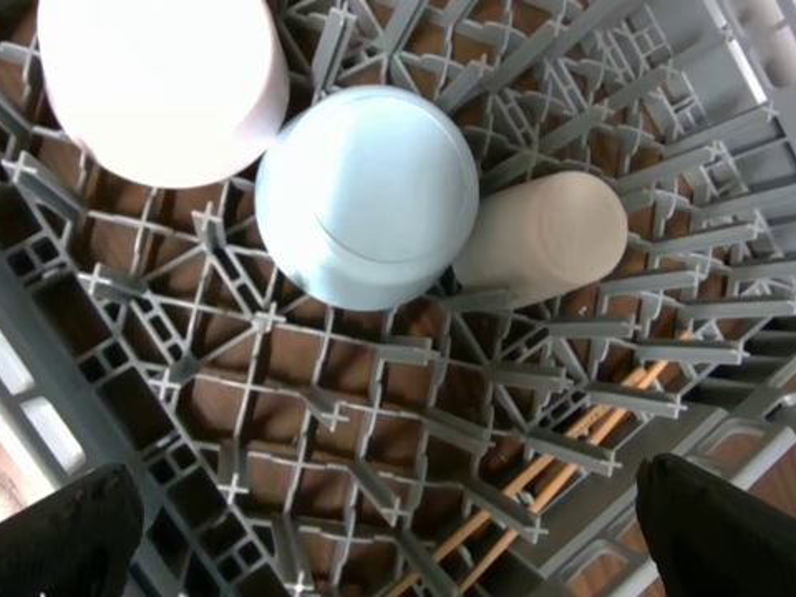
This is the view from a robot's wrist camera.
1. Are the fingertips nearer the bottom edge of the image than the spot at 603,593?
No.
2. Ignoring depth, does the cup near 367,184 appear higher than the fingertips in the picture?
Yes.
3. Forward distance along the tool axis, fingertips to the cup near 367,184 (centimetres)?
17.9 cm.
